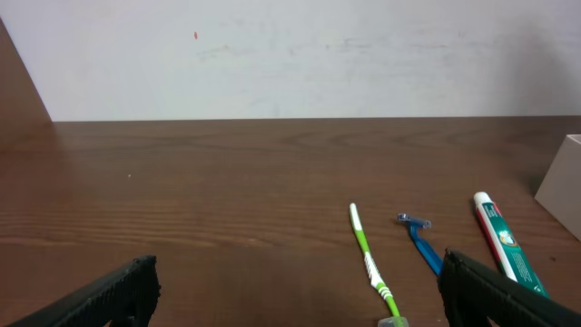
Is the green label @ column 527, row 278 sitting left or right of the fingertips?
Right

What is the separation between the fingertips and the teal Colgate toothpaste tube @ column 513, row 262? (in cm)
28.2 centimetres

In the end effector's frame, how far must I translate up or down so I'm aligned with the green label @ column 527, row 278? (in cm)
Down 13.6 centimetres

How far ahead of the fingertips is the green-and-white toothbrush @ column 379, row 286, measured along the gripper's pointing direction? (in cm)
11.9 centimetres

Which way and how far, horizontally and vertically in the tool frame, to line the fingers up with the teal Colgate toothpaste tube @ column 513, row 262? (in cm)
Right 20.9 centimetres; down 13.2 centimetres

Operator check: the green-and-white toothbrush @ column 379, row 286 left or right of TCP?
Right

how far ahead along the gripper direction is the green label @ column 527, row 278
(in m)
0.121 metres

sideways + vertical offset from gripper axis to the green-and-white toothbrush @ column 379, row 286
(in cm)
Right 8.0 centimetres; down 14.4 centimetres

